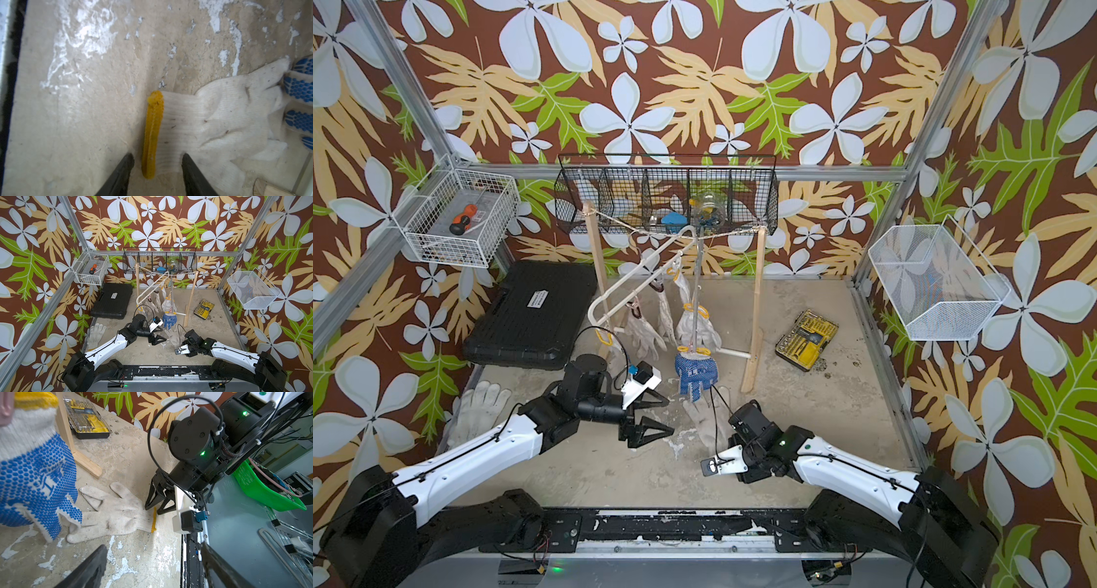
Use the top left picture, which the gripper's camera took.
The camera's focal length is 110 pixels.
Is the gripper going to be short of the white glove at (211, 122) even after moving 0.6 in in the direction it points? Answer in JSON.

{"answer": true}

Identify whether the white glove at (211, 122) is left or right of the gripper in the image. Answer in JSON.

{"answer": "right"}

